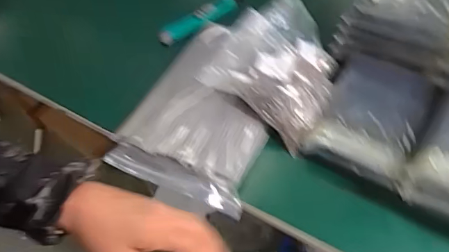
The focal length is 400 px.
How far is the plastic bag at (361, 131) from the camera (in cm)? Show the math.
Edges: (395, 63), (348, 172)
Actual size ≈ 17.2 cm
Apparent size = √((395 − 348)² + (172 − 63)²) = 119 px
Distance from the camera = focal length × actual size ÷ apparent size = 400 × 17.2 ÷ 119 = 57.8 cm
